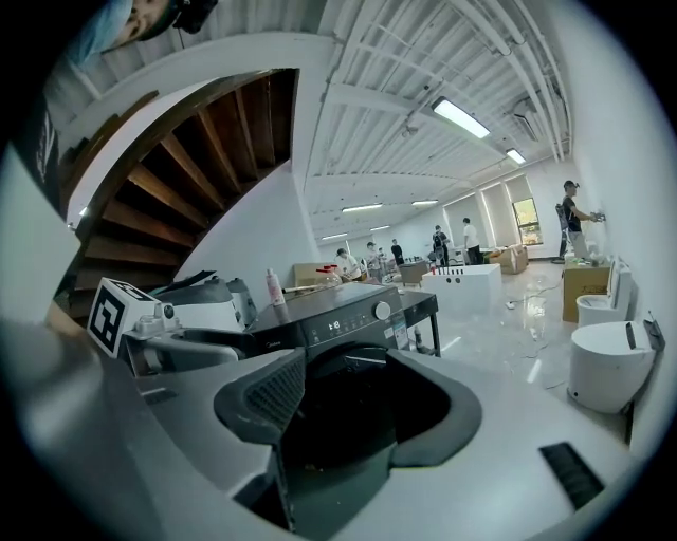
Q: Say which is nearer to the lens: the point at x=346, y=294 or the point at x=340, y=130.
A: The point at x=346, y=294.
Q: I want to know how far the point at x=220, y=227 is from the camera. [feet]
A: Around 5.2 feet.
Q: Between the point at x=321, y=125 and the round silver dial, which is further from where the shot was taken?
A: My answer is the point at x=321, y=125.
